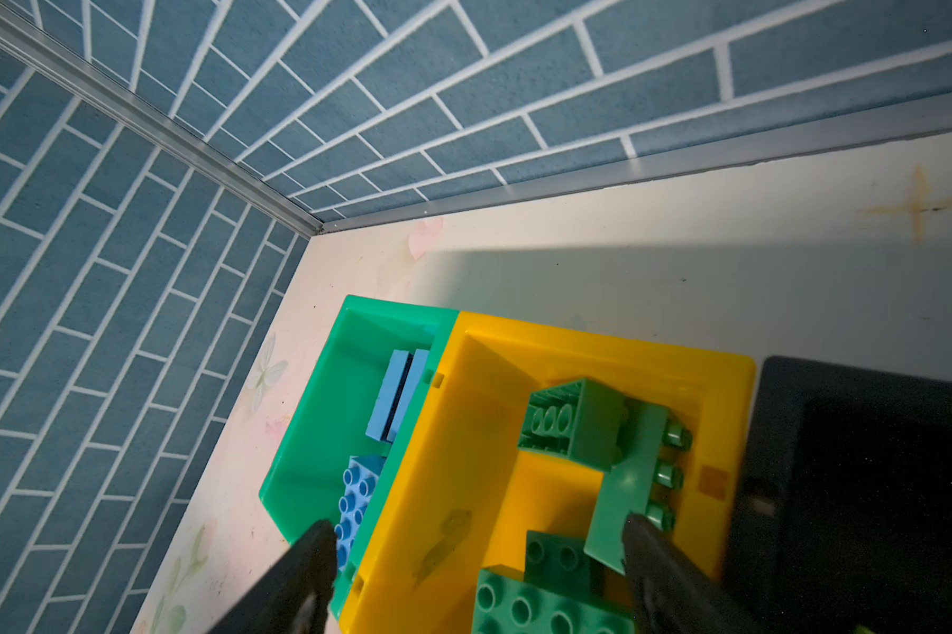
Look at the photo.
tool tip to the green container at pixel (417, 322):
12.7 centimetres
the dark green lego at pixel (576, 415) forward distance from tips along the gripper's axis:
5.4 centimetres
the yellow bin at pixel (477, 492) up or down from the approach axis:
down
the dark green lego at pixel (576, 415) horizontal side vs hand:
right
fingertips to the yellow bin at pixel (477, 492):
10.2 centimetres
